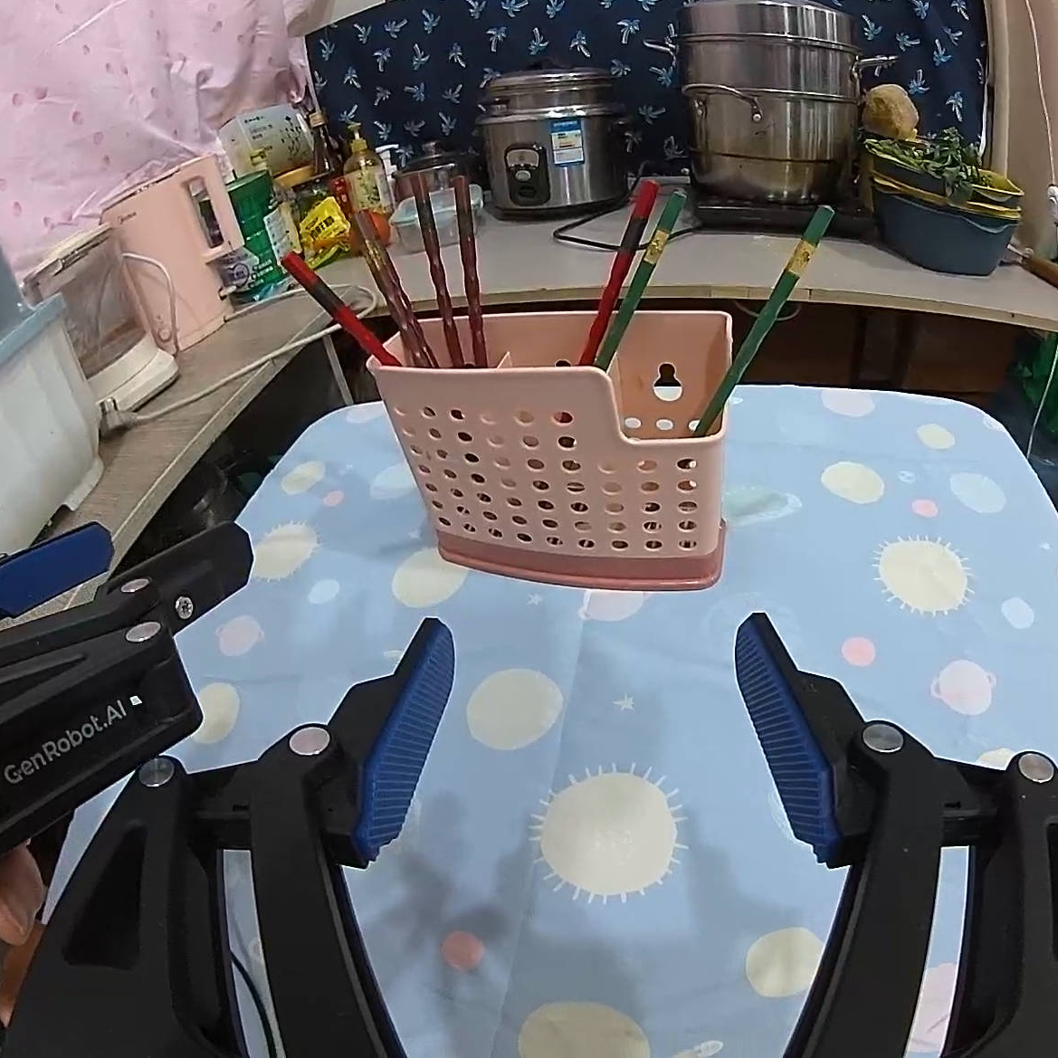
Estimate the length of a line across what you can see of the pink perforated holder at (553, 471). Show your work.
Actual size ≈ 16.0 cm
Opposite edges: (549, 312), (549, 582)
Size in the image = 582 − 312 = 270 px
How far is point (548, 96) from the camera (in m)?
0.721
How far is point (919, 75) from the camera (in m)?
0.713
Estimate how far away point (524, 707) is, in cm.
27.8
